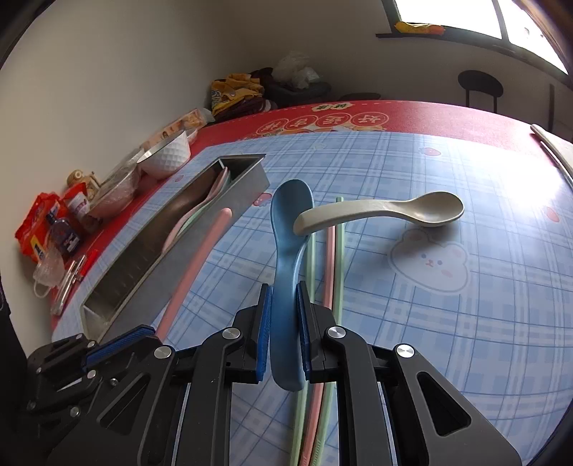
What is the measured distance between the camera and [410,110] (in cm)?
32.3

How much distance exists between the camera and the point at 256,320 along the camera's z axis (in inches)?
3.41

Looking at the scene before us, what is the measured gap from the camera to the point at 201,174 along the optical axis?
277mm

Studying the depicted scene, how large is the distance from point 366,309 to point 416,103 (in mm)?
467

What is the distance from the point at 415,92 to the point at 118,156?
1.364 m

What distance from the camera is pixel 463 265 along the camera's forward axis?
0.120m

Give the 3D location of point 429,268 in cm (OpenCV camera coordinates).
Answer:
(10.5, 2.1, 13.2)

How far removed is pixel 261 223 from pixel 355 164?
0.133m

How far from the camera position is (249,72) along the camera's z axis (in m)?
1.052

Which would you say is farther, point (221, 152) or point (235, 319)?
point (221, 152)

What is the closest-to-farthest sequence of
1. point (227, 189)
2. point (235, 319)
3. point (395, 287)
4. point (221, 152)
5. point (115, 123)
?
point (235, 319) < point (395, 287) < point (227, 189) < point (221, 152) < point (115, 123)

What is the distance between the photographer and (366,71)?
0.834 m

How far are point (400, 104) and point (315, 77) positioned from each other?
654 millimetres

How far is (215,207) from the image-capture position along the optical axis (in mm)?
211

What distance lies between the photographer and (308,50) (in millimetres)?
878

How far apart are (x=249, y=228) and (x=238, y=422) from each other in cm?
17.7

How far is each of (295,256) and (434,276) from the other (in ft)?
0.325

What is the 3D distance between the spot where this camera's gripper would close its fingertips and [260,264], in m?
0.064

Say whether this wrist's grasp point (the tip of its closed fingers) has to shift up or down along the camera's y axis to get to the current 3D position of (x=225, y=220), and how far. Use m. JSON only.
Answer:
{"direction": "up", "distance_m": 0.048}

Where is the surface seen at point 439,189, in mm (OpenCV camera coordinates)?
(156, -48, 175)

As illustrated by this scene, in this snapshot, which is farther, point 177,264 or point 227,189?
point 227,189

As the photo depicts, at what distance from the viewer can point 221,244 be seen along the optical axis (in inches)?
8.80

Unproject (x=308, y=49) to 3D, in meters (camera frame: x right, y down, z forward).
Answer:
(0.141, -1.025, 0.872)

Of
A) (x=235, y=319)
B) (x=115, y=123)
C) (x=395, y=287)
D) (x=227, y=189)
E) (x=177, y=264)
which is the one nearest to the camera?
(x=235, y=319)

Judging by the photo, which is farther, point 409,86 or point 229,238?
point 409,86

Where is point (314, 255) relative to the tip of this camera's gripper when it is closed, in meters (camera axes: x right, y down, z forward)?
(0.024, -0.023, 0.044)

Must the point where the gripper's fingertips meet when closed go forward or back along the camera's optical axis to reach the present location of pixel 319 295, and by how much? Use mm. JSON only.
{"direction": "forward", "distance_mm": 20}
